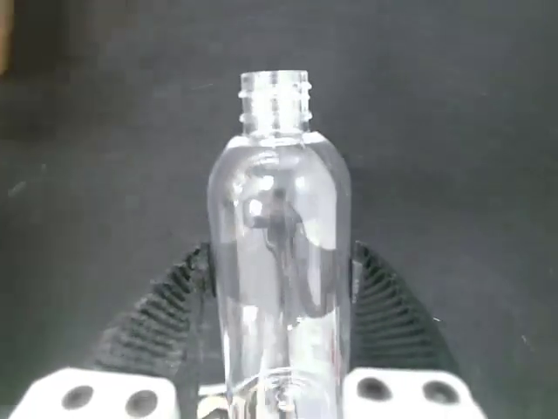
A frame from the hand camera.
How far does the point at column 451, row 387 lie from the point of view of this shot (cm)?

That's 7.7 centimetres.

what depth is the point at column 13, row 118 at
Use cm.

18.2 centimetres.

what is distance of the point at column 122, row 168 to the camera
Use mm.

I'd estimate 186 millimetres.

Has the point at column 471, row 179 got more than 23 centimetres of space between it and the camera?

No.

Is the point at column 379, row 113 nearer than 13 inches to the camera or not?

Yes.

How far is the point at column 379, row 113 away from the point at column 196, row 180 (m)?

Close to 0.088 metres.

